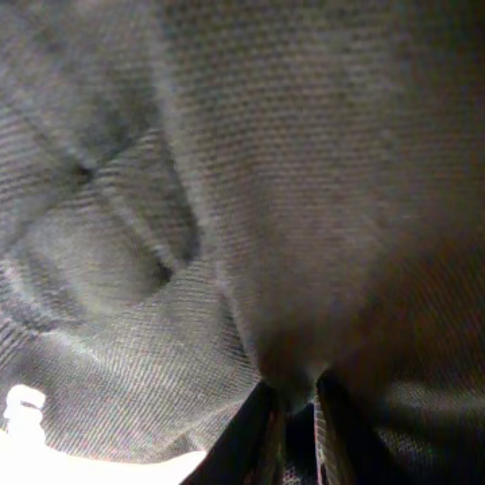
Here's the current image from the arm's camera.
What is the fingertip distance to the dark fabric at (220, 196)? 1.9 inches.
